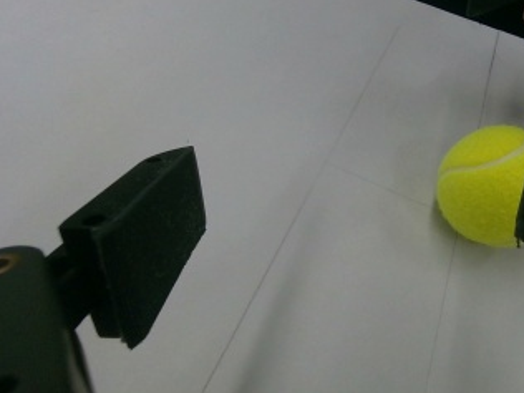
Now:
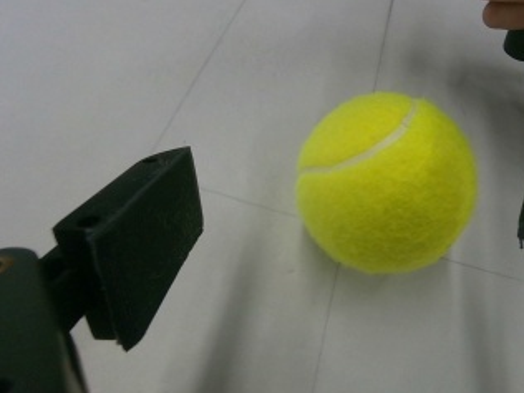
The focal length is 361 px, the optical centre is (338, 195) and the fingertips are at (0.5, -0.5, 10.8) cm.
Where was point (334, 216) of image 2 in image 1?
[472, 198]
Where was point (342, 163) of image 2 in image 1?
[482, 164]
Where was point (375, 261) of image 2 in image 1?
[485, 236]
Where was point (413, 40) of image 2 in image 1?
[512, 92]
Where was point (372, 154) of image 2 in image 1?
[503, 161]
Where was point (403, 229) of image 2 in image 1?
[508, 217]
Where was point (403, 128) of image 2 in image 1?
out of view
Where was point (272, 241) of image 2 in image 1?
[410, 219]
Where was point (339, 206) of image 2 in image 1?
[477, 191]
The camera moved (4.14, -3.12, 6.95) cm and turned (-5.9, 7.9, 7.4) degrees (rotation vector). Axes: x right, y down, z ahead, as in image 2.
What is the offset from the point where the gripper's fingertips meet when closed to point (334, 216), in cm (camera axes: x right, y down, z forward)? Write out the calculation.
Same point in image 1: (472, 198)
Lens distortion: small
Without the rotation = (472, 198) rotated by (5.9, -7.9, -7.4) degrees = (416, 148)
Disparity in x = 416 - 334 = 82 px
Pixels from centre = 416 - 338 = 78 px
Depth = (focal length × move right - pixels from centre × move ahead) / disparity = (361 × 4.14 - 78 × 6.95) / 82 = (1494.54 - 542.1) / 82 = 952.44 / 82 = 11.6 cm
Right of the camera = (x - centre x) × depth / focal length = (334 - 338) × 11.6 / 361 = -0.1 cm
Down from the camera = (y - centre y) × depth / focal length = (216 - 195) × 11.6 / 361 = 0.7 cm
From the fingertips = (right, down, depth) - fingertips = (-0.1, 0.7, 11.6) - (0.5, -0.5, 10.8) = (-0.6, 1.2, 0.8) cm
Would the fingertips close on that exact spot? maybe
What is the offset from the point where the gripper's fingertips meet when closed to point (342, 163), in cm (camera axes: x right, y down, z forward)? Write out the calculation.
Same point in image 1: (482, 164)
Lens distortion: small
Without the rotation = (482, 164) rotated by (5.9, -7.9, -7.4) degrees = (422, 114)
Disparity in x = 422 - 342 = 80 px
Pixels from centre = 422 - 338 = 84 px
Depth = (focal length × move right - pixels from centre × move ahead) / disparity = (361 × 4.14 - 84 × 6.95) / 80 = (1494.54 - 583.8) / 80 = 910.74 / 80 = 11.4 cm
Right of the camera = (x - centre x) × depth / focal length = (342 - 338) × 11.4 / 361 = 0.1 cm
Down from the camera = (y - centre y) × depth / focal length = (163 - 195) × 11.4 / 361 = -1.0 cm
From the fingertips = (right, down, depth) - fingertips = (0.1, -1.0, 11.4) - (0.5, -0.5, 10.8) = (-0.4, -0.5, 0.6) cm
Would the fingertips close on that exact spot? maybe
